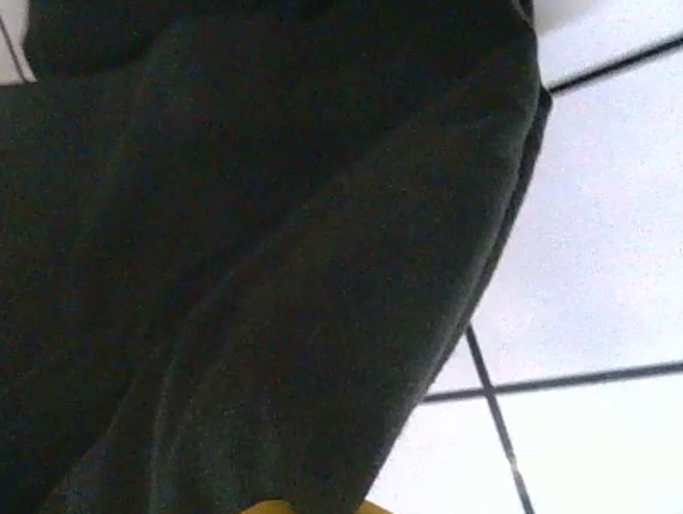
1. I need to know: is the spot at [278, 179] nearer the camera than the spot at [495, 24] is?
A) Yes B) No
B
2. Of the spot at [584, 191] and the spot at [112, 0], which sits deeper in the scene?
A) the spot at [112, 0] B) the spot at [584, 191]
A
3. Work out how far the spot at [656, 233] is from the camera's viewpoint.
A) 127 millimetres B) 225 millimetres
B
